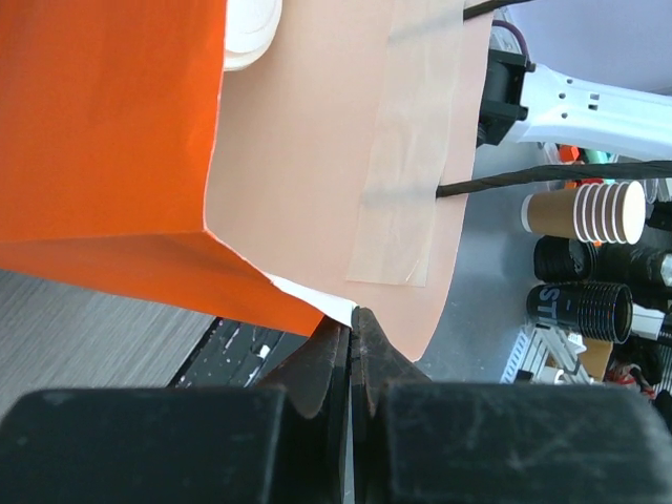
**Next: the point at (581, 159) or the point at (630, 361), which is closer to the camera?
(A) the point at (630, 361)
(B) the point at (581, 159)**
B

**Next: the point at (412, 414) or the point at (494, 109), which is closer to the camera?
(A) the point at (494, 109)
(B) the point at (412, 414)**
B

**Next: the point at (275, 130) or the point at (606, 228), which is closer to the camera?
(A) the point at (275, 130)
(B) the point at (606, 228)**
A

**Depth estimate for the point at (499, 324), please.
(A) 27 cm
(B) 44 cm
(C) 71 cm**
C

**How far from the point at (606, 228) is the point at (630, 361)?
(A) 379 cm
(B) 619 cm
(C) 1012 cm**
A

